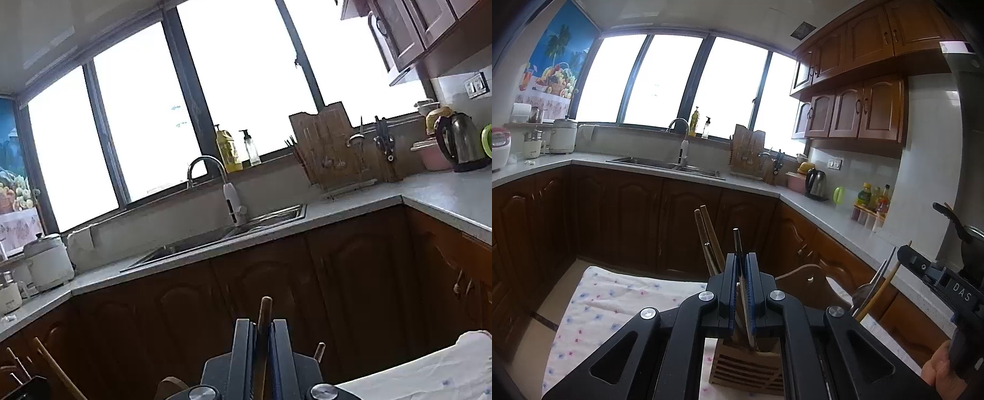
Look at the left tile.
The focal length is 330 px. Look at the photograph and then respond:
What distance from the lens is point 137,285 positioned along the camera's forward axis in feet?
3.784

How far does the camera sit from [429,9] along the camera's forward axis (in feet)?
2.544

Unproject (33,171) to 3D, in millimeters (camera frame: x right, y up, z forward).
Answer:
(-1387, 226, 1864)

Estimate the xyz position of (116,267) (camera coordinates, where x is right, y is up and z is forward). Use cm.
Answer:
(-58.8, -29.3, 140.8)

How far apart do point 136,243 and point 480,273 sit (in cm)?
156.3

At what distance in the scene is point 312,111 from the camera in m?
1.581

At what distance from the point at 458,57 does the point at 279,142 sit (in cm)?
93.0

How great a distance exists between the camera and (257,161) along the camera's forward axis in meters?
1.541

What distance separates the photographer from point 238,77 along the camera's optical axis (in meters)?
1.628

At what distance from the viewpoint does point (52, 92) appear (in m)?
1.832

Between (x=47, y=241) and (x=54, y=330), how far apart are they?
554 mm

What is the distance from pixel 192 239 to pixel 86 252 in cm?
70.6

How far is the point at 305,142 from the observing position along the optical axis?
1.350m

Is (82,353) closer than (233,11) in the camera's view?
Yes

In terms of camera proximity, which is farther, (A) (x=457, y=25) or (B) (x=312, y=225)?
(B) (x=312, y=225)

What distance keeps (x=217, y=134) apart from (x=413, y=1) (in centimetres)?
103.5

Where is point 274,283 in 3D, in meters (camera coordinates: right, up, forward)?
(0.090, -0.266, 1.045)

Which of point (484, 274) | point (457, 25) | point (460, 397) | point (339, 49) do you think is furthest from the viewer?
point (339, 49)

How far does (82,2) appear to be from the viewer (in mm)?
1359

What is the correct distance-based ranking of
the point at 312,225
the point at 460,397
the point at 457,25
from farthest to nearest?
the point at 312,225, the point at 457,25, the point at 460,397

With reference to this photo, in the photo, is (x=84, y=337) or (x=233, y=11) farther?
(x=233, y=11)

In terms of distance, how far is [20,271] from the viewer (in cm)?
138.6

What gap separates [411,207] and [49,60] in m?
2.125
